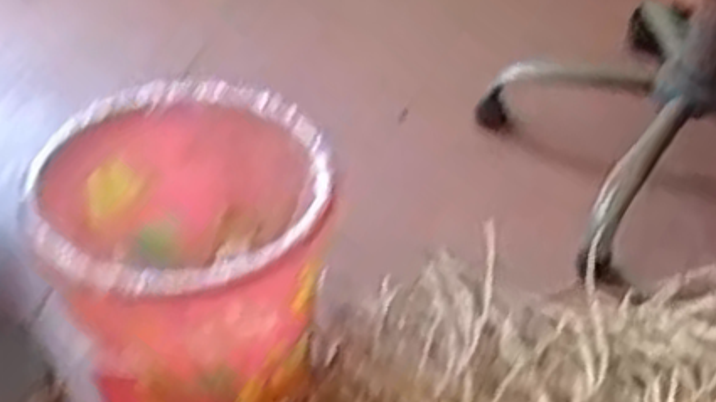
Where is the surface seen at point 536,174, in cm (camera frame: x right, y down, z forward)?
(21.0, -3.2, 134.8)

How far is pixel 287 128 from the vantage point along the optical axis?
101.4cm

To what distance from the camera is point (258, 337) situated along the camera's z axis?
0.953 metres

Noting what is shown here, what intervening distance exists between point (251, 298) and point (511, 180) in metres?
0.527

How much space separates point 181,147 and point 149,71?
4.378 ft

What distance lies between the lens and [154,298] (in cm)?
87.4

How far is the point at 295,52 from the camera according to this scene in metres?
2.321

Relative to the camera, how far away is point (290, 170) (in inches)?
40.46

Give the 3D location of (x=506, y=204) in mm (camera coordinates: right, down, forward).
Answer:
(174, 4, 1352)

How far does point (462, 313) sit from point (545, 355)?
3.49 inches

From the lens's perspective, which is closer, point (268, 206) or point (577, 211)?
point (268, 206)

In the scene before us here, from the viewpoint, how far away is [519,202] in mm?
1348

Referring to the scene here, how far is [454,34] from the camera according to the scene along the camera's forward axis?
7.220ft

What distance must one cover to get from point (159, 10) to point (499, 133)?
1.120m

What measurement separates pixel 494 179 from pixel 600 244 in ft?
0.754

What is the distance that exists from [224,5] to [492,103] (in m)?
1.054

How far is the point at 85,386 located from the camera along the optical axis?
1038 mm

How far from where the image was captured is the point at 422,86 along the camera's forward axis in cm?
228.8

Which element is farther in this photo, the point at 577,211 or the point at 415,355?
the point at 577,211

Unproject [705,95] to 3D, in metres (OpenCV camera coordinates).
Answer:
(0.392, -0.119, 1.281)
